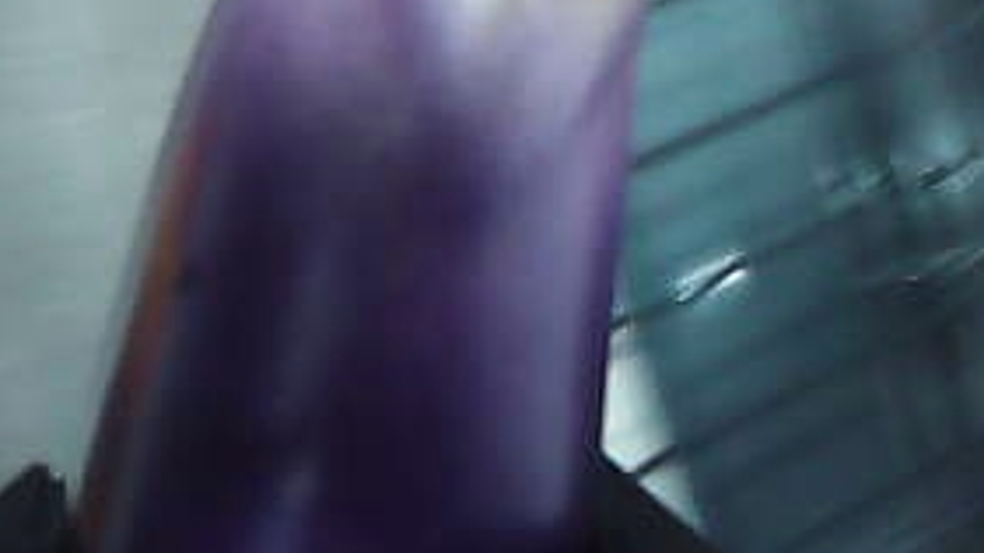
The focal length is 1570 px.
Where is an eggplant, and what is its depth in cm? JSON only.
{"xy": [330, 505], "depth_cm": 8.6}
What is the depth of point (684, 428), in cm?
31.2
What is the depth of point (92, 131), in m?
0.292
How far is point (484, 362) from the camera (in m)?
0.089
